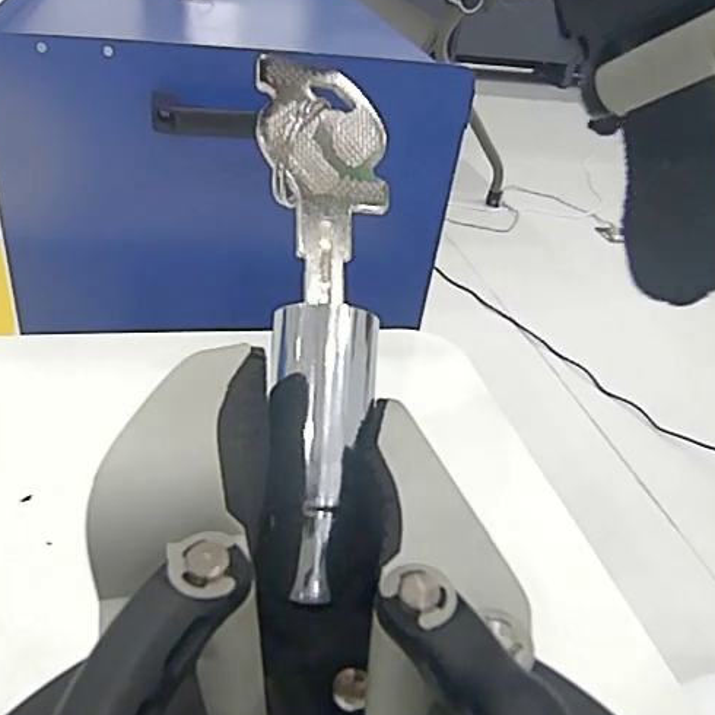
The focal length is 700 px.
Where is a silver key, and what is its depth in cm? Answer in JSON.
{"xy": [320, 132], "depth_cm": 13.9}
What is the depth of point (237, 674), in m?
0.093
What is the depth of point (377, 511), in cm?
11.1
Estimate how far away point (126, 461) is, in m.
0.099
